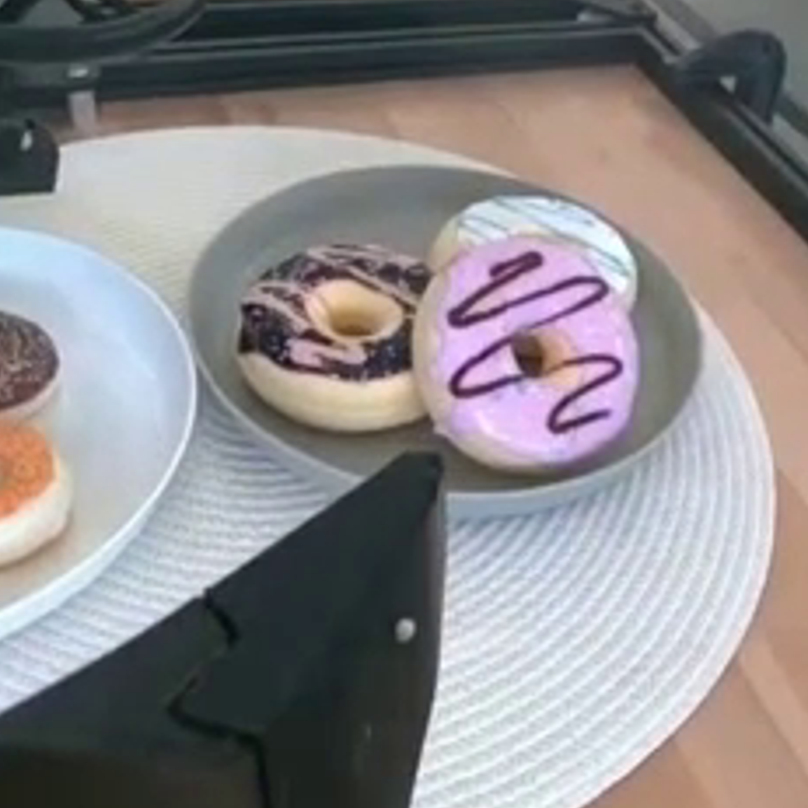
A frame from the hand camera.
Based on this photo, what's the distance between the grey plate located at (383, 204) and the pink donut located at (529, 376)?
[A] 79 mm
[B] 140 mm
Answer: [B]
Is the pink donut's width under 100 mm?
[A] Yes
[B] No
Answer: [A]
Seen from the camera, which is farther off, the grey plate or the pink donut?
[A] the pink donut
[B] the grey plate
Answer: [B]
